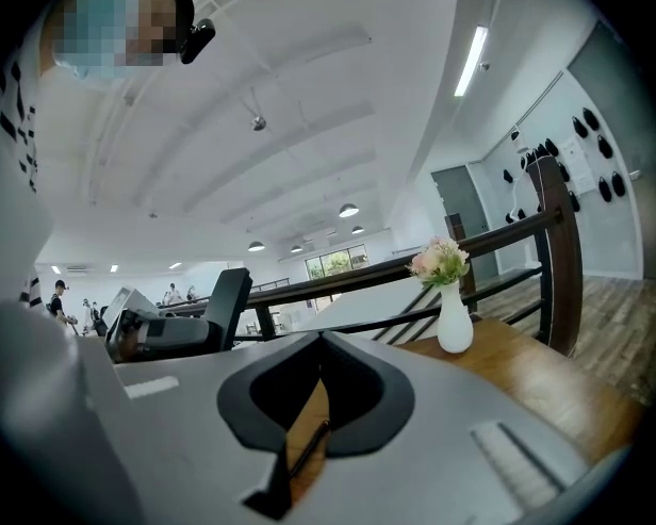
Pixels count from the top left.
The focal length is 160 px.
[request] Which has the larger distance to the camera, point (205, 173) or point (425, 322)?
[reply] point (205, 173)
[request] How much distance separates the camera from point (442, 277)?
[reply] approx. 0.37 metres
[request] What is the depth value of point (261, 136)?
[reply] approx. 2.43 metres
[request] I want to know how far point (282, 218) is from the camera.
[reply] approx. 5.05 metres
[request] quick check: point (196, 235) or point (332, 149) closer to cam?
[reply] point (332, 149)
